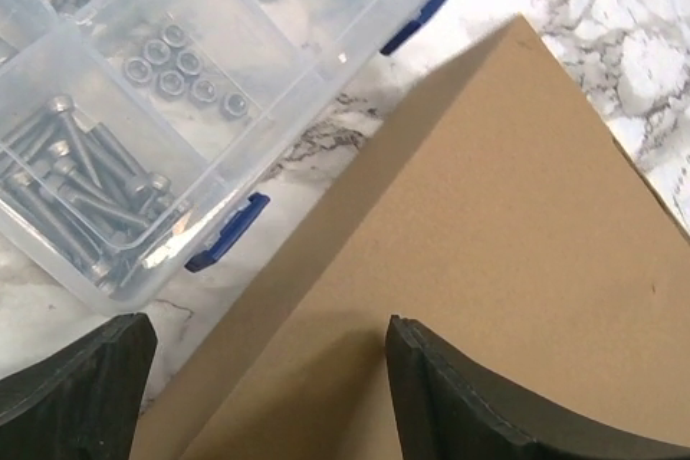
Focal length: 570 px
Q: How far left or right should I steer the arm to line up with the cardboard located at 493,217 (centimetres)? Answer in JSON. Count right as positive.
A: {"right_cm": 7}
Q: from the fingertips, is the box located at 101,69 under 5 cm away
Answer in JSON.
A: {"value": false}
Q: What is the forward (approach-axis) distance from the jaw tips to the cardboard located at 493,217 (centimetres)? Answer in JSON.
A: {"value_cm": 4}
